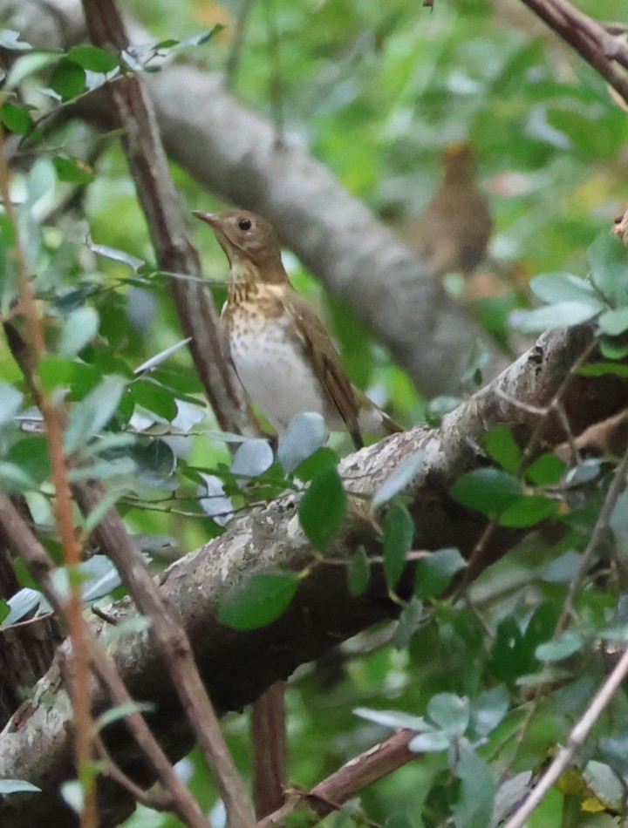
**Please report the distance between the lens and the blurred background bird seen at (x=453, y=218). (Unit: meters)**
It's about 1.376 meters away.

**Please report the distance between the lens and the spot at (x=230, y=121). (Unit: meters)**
It's about 1.479 meters away.

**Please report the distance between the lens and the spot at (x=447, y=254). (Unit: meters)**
It's about 1.416 meters away.

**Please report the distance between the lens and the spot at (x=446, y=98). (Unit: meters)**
It's about 1.432 meters away.

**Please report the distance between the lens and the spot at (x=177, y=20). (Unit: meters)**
It's about 1.624 meters away.

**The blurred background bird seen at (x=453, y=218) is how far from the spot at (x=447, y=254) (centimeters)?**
About 4.7 centimeters.

